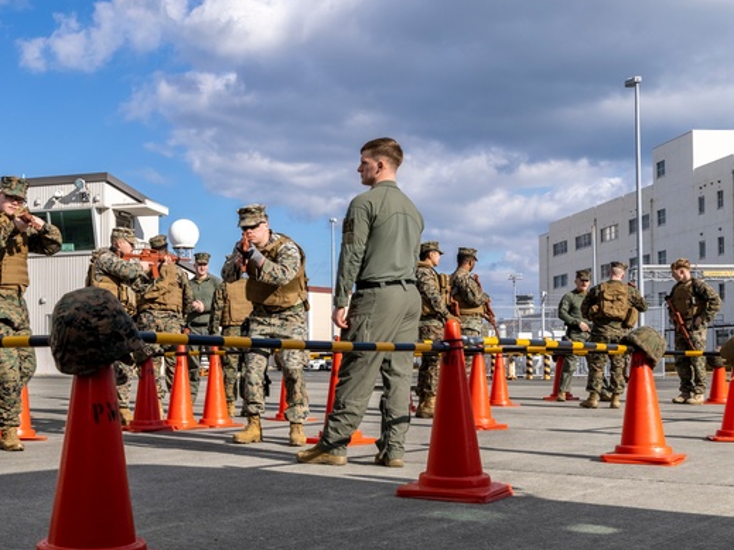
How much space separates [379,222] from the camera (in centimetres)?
626

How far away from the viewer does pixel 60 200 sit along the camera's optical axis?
31644 millimetres

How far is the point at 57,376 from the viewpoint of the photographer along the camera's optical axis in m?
31.8

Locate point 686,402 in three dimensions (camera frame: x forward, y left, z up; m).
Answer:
(14.60, -4.68, -1.89)

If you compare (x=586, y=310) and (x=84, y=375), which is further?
(x=586, y=310)

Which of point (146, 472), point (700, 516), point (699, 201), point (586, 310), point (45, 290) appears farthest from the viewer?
point (699, 201)

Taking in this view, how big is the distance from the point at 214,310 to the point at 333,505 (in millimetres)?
8013

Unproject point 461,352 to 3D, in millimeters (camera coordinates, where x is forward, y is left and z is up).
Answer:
(5422, -523, -440)

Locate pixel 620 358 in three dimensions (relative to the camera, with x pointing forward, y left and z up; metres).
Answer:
(13.68, -3.49, -1.17)

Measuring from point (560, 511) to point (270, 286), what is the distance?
3.79 metres

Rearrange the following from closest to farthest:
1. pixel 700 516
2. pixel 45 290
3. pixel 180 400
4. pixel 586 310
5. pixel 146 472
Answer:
pixel 700 516, pixel 146 472, pixel 180 400, pixel 586 310, pixel 45 290

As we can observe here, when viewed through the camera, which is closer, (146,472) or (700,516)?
(700,516)

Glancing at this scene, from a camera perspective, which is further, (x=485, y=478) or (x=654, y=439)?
(x=654, y=439)

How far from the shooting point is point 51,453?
7.23m

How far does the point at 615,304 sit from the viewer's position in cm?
1356

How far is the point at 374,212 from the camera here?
6269mm

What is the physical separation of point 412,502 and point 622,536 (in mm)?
1184

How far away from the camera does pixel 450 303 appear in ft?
41.4

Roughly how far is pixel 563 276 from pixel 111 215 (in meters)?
47.9

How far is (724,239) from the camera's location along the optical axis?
54753 mm

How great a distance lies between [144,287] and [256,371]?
5.75 ft

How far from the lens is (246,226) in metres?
7.68

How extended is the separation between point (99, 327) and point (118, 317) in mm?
79
